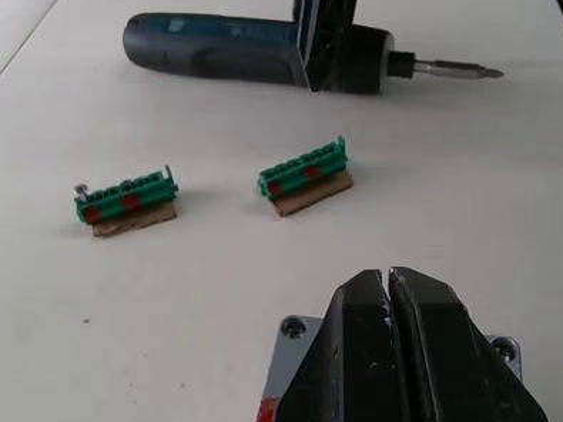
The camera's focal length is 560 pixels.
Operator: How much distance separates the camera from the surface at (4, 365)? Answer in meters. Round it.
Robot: 0.24 m.
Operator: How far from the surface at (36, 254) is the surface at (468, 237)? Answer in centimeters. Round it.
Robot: 21 cm.
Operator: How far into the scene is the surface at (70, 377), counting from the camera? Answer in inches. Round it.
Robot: 9 in.
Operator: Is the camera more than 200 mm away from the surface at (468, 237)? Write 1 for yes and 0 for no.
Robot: 1
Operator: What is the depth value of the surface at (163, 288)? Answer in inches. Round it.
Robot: 10 in.
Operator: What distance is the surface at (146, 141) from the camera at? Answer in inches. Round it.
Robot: 13 in.
